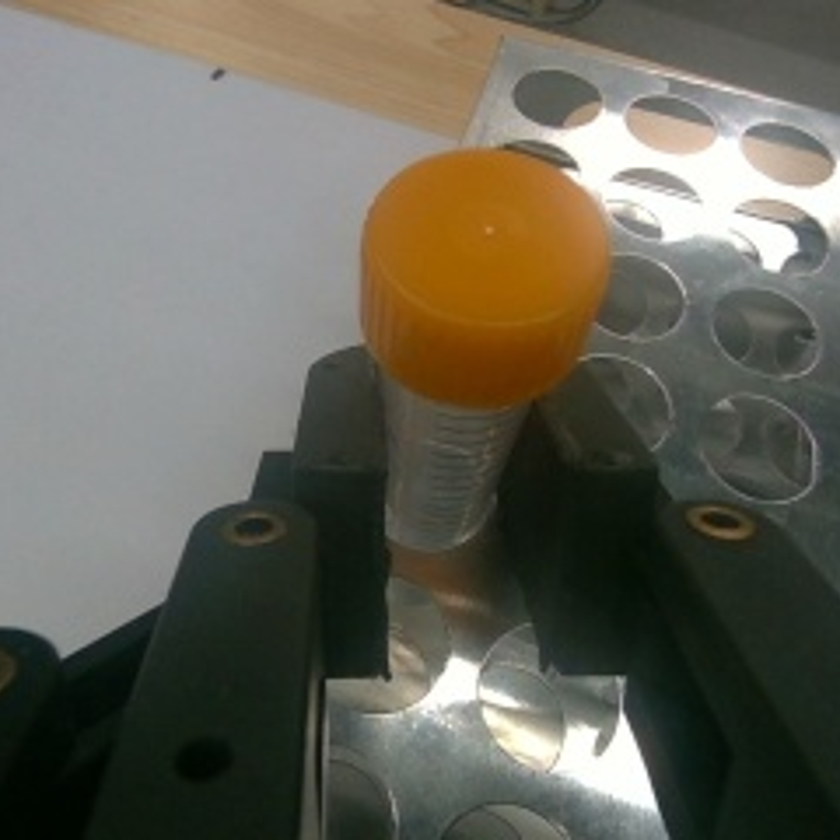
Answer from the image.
How wide is the orange cap at 484,229 where the fingers would close on it?
Answer: I'd say 0.7 inches.
camera to the orange cap at 484,229 distance pls
Answer: The orange cap at 484,229 sits about 2.2 inches away.
